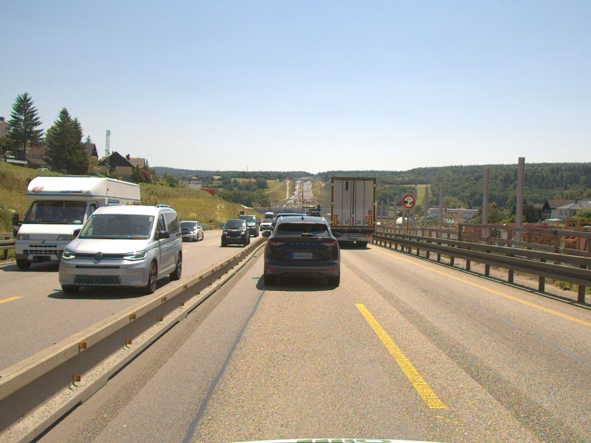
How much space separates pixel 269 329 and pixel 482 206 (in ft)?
86.5

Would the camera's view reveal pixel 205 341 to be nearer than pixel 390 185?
Yes

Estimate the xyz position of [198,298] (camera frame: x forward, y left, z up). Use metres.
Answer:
(10.63, 1.72, -1.30)

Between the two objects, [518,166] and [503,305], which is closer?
[503,305]

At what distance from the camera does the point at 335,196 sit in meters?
34.3

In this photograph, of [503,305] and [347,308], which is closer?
[347,308]

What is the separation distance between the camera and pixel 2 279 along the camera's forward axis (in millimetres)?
14907

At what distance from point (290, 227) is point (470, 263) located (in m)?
9.08

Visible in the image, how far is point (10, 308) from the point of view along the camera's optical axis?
10.0m

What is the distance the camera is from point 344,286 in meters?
14.1

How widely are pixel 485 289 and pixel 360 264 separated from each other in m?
7.47

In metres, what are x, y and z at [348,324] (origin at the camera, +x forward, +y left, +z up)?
(8.90, -0.80, -1.47)

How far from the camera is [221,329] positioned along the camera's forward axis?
844cm

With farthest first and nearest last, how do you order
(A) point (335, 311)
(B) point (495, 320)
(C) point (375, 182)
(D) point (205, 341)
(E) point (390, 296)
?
(C) point (375, 182), (E) point (390, 296), (A) point (335, 311), (B) point (495, 320), (D) point (205, 341)

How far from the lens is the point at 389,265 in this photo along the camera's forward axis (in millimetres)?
21016

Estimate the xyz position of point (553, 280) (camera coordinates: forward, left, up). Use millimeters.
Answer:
(15473, -6785, -1483)

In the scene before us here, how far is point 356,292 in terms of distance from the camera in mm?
12922

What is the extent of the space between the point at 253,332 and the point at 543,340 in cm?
387

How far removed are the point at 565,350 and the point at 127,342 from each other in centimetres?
512

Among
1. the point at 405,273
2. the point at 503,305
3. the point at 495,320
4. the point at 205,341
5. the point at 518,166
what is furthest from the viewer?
the point at 518,166

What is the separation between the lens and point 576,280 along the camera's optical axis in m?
11.8

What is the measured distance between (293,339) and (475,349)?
7.44 feet

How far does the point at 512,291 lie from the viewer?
13.6 meters
